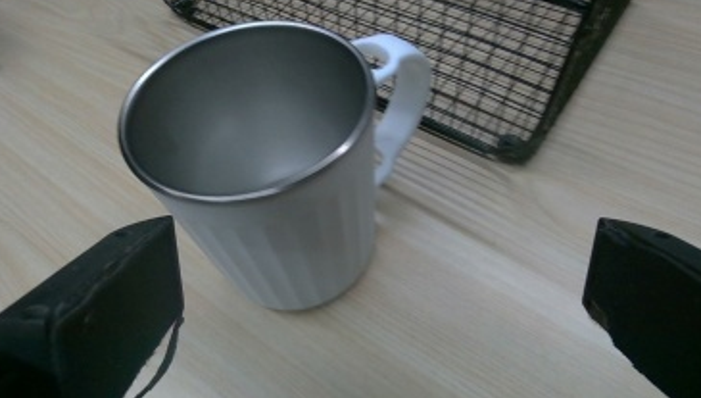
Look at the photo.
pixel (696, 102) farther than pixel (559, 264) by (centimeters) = 5.3
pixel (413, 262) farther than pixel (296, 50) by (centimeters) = 4.0
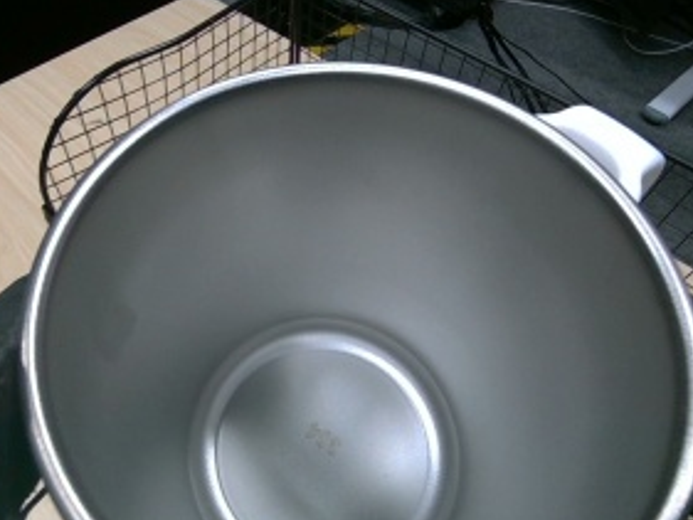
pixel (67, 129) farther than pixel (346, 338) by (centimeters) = 34.9
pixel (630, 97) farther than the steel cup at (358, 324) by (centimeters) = 143.1
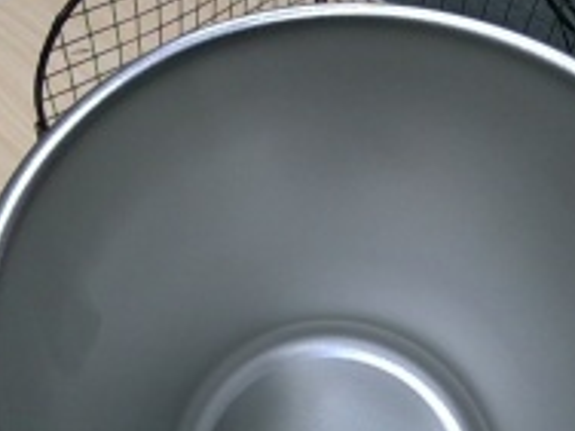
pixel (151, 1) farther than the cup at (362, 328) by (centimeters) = 44.9
